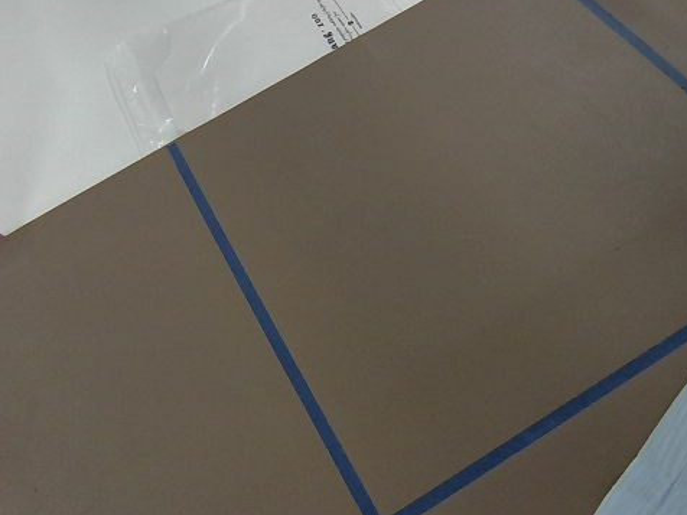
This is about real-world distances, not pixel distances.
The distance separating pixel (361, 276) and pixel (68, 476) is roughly 11 inches.
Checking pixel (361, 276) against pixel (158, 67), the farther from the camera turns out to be pixel (158, 67).
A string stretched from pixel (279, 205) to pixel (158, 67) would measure 14 inches.
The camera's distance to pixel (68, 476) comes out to 20 inches.
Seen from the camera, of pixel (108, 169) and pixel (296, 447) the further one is pixel (108, 169).
